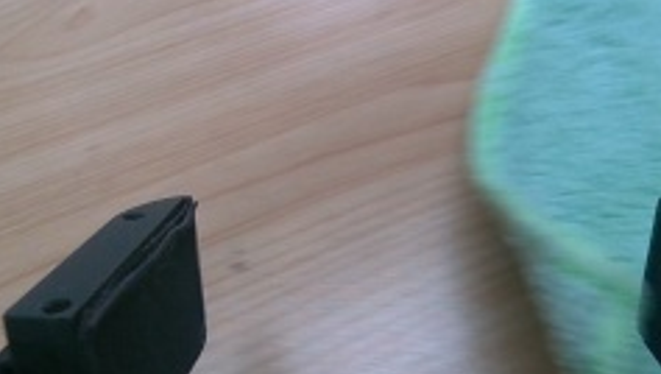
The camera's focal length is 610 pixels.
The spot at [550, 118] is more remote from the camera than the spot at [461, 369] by 1.1 inches.
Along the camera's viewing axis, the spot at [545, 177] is 5.4 inches out.
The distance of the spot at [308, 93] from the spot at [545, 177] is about 2.4 inches.
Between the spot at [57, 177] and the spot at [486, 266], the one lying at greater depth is the spot at [57, 177].
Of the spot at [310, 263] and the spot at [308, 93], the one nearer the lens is the spot at [310, 263].
